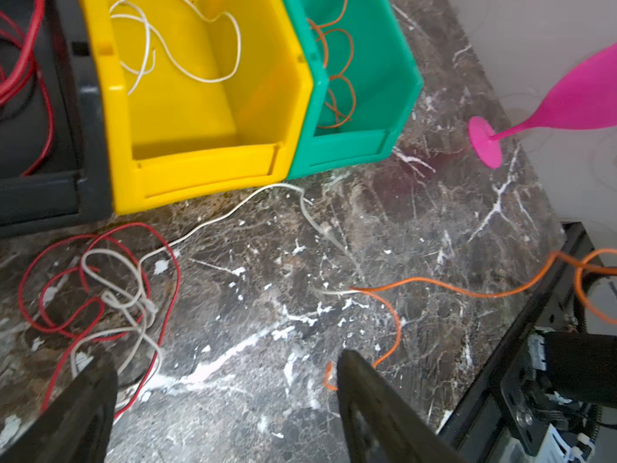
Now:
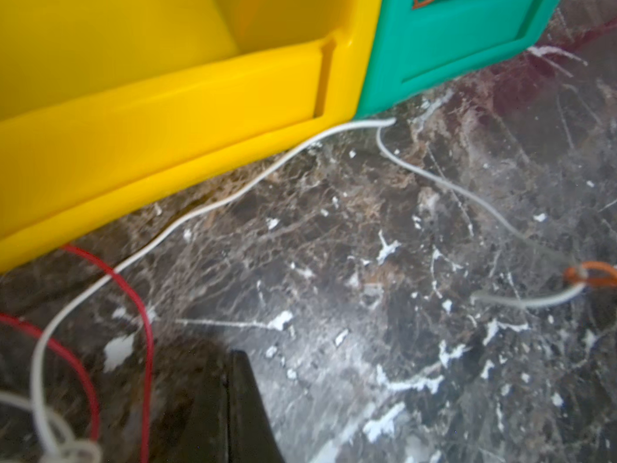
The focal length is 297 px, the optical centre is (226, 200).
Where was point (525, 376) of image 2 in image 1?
[362, 331]
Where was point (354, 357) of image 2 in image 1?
[273, 297]
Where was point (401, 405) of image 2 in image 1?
[292, 327]
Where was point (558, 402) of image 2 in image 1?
[377, 349]
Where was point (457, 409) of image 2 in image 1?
[322, 337]
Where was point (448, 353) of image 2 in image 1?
[322, 309]
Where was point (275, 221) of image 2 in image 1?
[243, 222]
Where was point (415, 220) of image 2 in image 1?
[316, 237]
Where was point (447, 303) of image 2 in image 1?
[326, 283]
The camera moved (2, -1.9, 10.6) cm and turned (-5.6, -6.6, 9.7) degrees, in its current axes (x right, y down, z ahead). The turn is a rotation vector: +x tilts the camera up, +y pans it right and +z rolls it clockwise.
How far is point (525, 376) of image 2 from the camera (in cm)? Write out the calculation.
Match in image 1: (362, 331)
Lens distortion: small, but non-square pixels can throw off triangulation
Depth ≈ 13.3 cm
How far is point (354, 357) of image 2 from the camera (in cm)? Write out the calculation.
Match in image 1: (273, 297)
Lens distortion: small, but non-square pixels can throw off triangulation
Depth ≈ 11.3 cm
